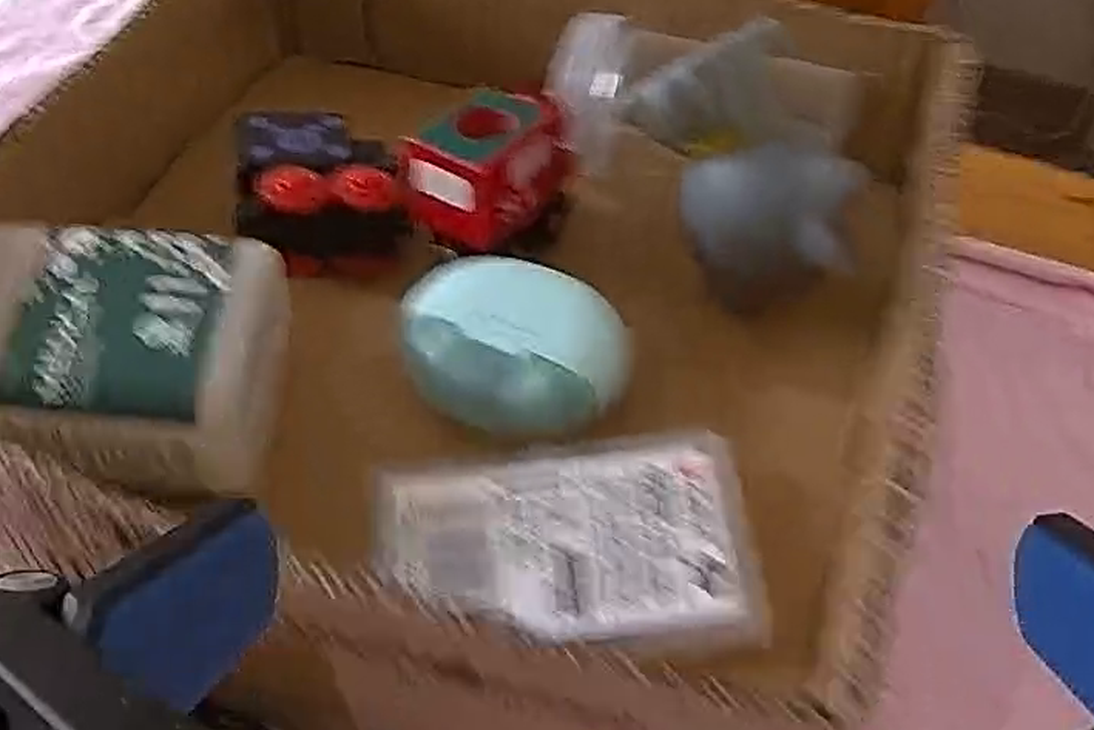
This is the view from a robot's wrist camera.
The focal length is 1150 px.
### With the gripper camera view in mind, would the light blue egg-shaped case @ (516, 346) be narrower than 8 cm? True or false?
true

### Toward which side of the frame must the light blue egg-shaped case @ (516, 346) be moved to get to the green-labelled pack? Say left or right.
left

### If the robot picked up the grey toy animal, would it need to carry it left or right to reach the red toy train car @ (485, 173)?
left

### To reach the black toy car @ (312, 181), which way would the red toy train car @ (485, 173) need to slide across the image, right or left?
left

### In the photo, compared with the red toy train car @ (485, 173), is the white packet down or up?
down

### right or left: where does the white packet have to go to get to the grey toy animal?
right

